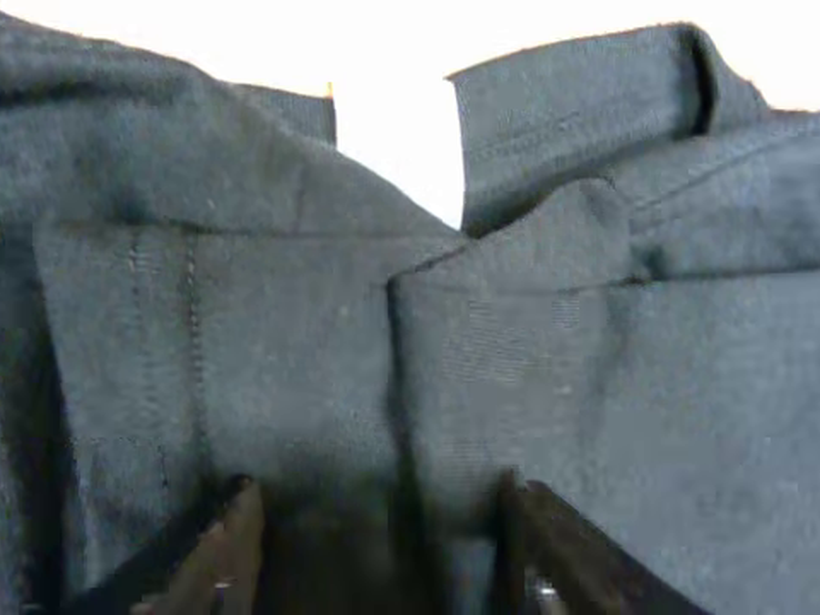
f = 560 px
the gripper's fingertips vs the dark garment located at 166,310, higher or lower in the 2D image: lower
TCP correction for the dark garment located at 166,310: left: 33 mm, up: 35 mm
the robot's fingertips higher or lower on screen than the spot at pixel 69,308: lower
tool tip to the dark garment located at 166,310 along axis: 6 mm
